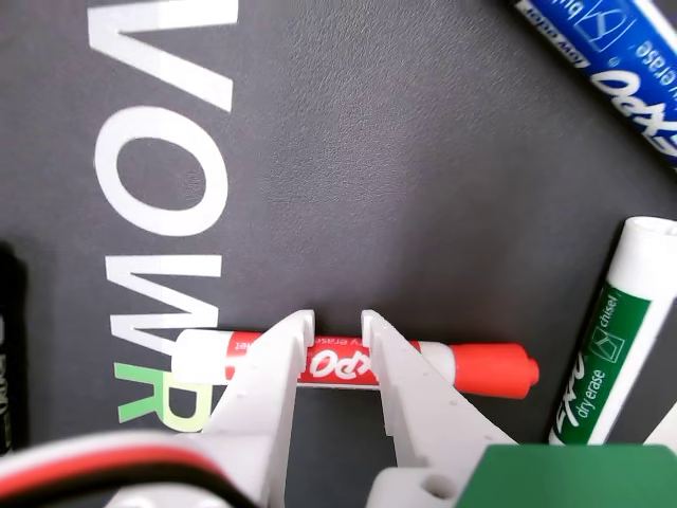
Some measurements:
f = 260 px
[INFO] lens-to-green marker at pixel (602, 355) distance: 97 mm.
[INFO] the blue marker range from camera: 65 mm.
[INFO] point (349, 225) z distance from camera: 92 mm.
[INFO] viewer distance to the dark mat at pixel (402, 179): 86 mm.
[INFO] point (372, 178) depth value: 86 mm.
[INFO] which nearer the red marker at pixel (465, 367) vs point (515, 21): Point (515, 21).
